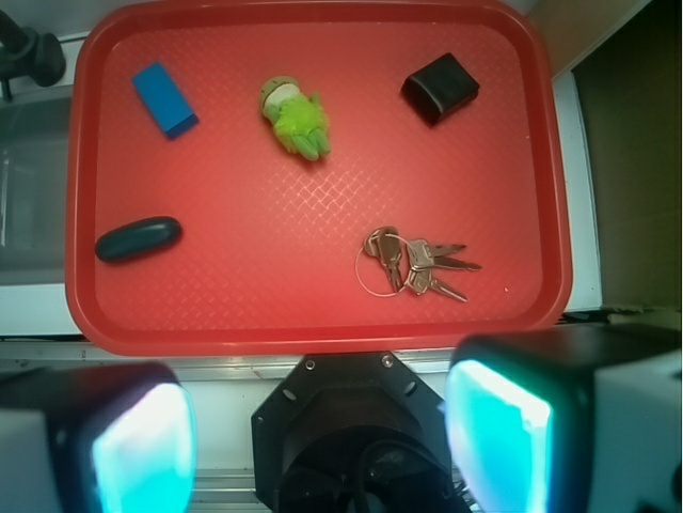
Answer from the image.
Can you tell how far the blue block at [164, 98] is from the camera? In cm, please. A rough figure will do. Digits only.
28
Give the depth of the black box at [440, 88] relative to the camera. In cm, please. A rough figure will do. Digits only.
28
Length of the straight line joining the blue block at [164, 98] and the point at [16, 119]? In cm, please. A rough figure will do. Digits only.
15
What's the z-distance of the red tray at [308, 327] from the camera? In cm, please. A rough figure will do. Digits only.
29
What is the distance between the camera and the point at [355, 90]? In cm, please. A rough figure will do. Digits only.
30
If I drew a straight line from the fuzzy green plush toy at [296, 119] to the black box at [440, 88], how long would it be? In cm, please. A rough figure will do. Digits only.
12
